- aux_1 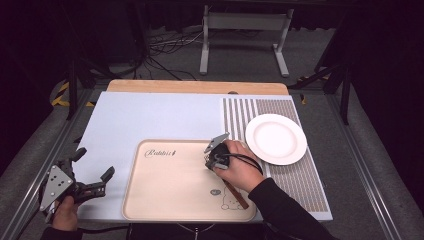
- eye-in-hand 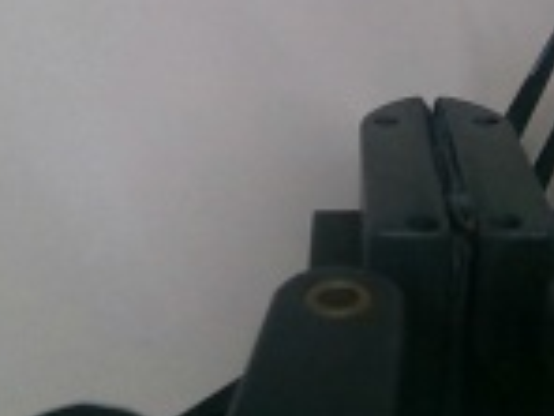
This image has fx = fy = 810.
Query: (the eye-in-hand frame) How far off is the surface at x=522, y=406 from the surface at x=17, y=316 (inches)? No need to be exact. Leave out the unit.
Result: 3
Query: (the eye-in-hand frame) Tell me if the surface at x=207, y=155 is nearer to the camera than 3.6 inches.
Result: Nope
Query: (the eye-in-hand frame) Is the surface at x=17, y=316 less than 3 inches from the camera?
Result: Nope
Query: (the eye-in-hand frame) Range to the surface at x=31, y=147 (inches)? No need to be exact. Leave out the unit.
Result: 5
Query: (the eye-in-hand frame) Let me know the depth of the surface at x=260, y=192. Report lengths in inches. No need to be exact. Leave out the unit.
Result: 5
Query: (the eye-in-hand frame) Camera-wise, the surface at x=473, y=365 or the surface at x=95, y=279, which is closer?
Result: surface at x=473, y=365
